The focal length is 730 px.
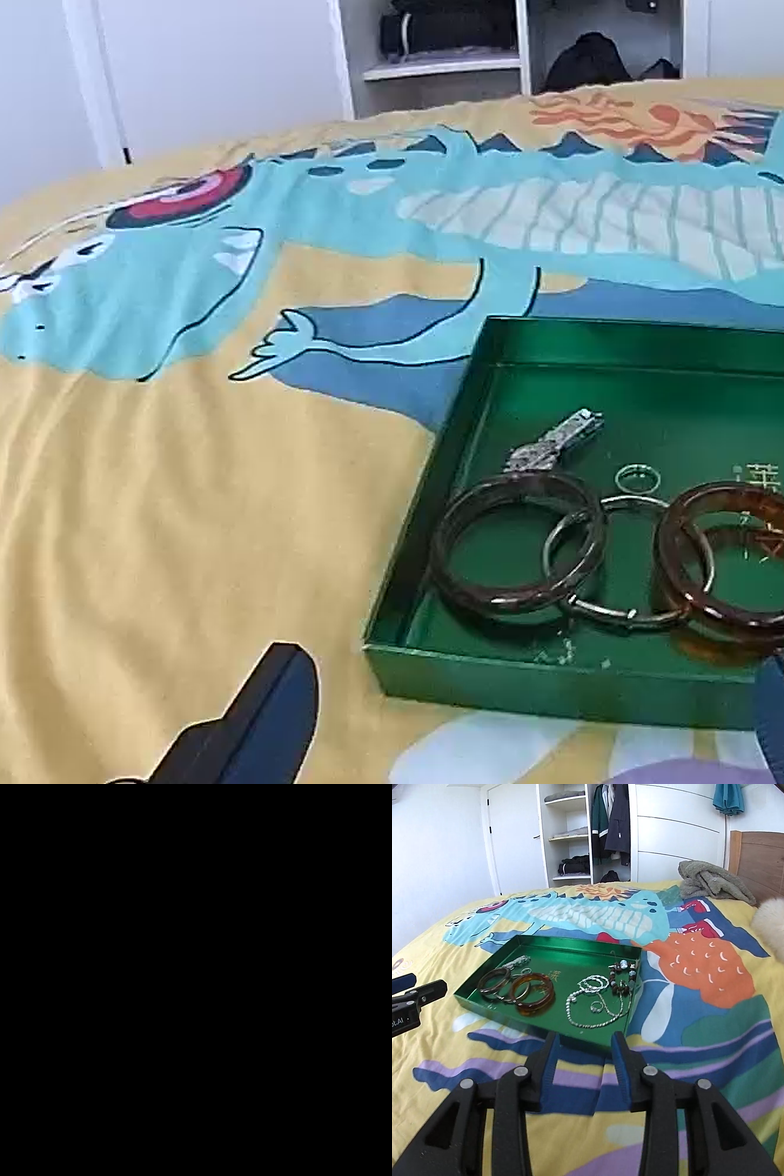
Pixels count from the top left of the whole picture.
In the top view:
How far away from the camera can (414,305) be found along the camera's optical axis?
0.485m

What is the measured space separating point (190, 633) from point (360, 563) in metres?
0.081

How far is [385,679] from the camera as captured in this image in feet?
0.800

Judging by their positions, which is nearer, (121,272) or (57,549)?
(57,549)

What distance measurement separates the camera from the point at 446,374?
16.27 inches

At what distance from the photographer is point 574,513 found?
29.9 centimetres

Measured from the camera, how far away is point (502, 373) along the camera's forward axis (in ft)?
1.320

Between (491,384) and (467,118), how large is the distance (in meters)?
0.623

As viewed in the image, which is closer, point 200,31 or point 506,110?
point 506,110

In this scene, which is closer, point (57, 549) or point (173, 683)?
point (173, 683)

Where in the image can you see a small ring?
(639,477)

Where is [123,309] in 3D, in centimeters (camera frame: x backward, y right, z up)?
(-57.7, -22.6, 7.1)

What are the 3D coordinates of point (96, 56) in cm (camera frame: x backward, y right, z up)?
(-210.7, -103.6, 112.2)

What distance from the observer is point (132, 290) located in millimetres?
610

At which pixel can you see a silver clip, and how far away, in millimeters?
[556, 442], 334 millimeters

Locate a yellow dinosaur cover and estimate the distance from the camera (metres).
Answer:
[50, 554], 0.348 metres

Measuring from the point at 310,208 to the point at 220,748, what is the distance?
0.644m

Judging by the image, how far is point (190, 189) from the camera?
864 millimetres

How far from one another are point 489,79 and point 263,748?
164.0 cm

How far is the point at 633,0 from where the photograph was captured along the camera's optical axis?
1412 mm

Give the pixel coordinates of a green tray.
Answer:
(756, 694)
